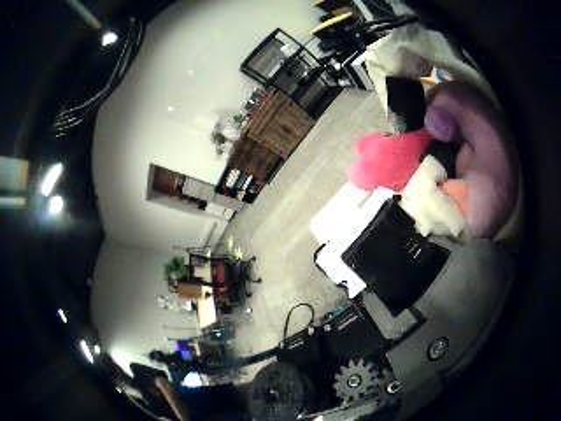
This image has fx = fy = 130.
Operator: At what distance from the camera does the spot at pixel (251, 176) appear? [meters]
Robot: 2.37
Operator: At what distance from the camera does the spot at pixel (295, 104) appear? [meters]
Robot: 1.62
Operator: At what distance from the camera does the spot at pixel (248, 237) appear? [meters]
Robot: 2.50
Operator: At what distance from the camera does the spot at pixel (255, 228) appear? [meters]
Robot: 2.39
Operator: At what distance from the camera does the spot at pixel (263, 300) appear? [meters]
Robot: 1.64
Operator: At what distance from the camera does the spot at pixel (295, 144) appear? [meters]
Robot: 2.06
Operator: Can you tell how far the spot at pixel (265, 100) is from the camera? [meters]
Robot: 1.50
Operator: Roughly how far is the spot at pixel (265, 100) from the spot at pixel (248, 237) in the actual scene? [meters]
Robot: 2.32
